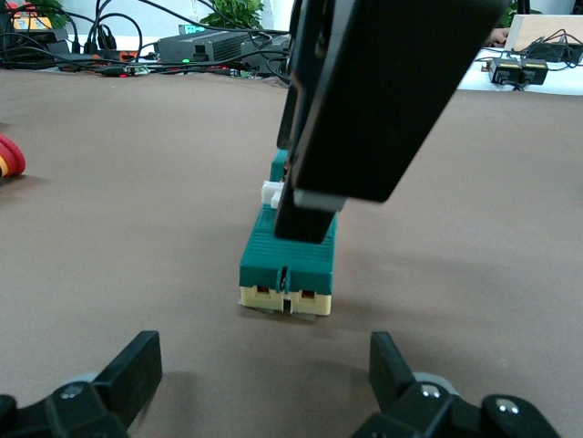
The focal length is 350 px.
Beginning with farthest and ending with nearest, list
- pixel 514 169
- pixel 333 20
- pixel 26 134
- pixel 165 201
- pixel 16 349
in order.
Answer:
pixel 26 134
pixel 514 169
pixel 165 201
pixel 16 349
pixel 333 20

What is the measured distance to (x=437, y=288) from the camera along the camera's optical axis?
188mm

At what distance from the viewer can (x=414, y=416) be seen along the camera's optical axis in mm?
94

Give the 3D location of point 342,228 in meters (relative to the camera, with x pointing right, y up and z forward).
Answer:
(0.032, -0.004, 0.236)

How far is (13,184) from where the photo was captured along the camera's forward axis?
28.6cm

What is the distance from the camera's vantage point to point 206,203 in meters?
0.26

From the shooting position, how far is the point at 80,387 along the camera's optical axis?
0.11 meters

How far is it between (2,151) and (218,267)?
0.22m

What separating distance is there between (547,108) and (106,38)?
0.84 m

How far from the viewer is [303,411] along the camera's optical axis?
0.13 meters

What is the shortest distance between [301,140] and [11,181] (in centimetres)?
30.2

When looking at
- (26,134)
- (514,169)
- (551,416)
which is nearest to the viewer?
(551,416)

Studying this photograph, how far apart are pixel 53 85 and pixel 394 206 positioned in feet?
2.06

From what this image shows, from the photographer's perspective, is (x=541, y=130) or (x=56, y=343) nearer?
(x=56, y=343)

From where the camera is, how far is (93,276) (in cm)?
19.4

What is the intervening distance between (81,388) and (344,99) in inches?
4.49

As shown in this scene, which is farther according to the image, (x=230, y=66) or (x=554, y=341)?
(x=230, y=66)

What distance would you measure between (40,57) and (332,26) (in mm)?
908

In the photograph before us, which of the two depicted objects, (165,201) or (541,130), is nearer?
(165,201)

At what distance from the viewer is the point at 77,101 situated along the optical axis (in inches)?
19.83

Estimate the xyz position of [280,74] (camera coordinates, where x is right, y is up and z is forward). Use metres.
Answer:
(-0.024, 0.255, 0.605)

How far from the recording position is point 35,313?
0.17m

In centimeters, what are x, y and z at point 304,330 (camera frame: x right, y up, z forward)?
(0.5, -5.0, 16.4)
